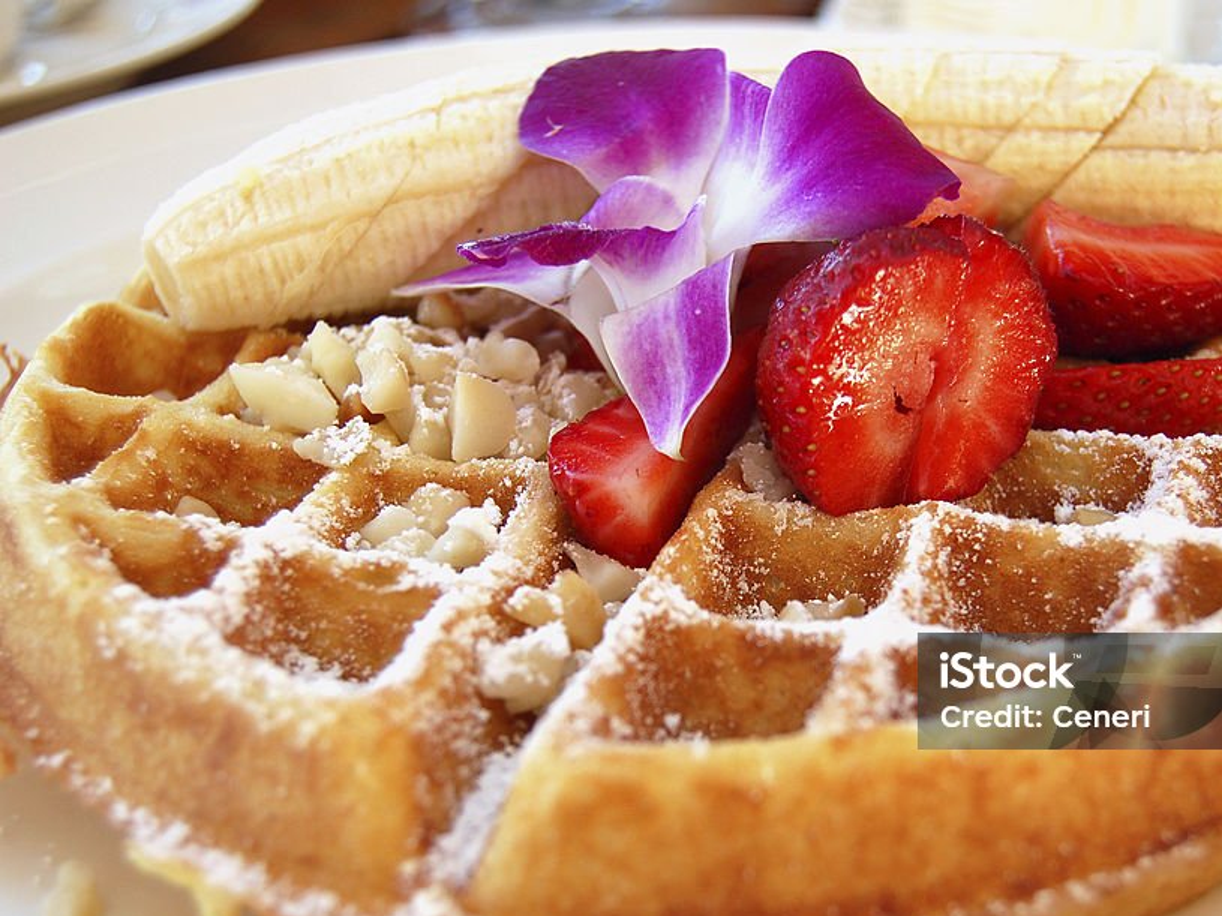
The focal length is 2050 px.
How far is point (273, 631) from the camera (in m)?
0.215
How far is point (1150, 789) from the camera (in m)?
0.197
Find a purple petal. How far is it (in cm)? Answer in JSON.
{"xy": [825, 165], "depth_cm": 23.5}
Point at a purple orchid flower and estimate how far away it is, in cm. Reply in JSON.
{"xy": [694, 201], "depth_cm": 24.2}
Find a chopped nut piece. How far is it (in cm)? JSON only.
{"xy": [284, 395], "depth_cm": 24.1}
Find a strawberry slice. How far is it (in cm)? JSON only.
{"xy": [904, 365], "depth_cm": 22.2}
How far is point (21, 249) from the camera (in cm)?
31.2
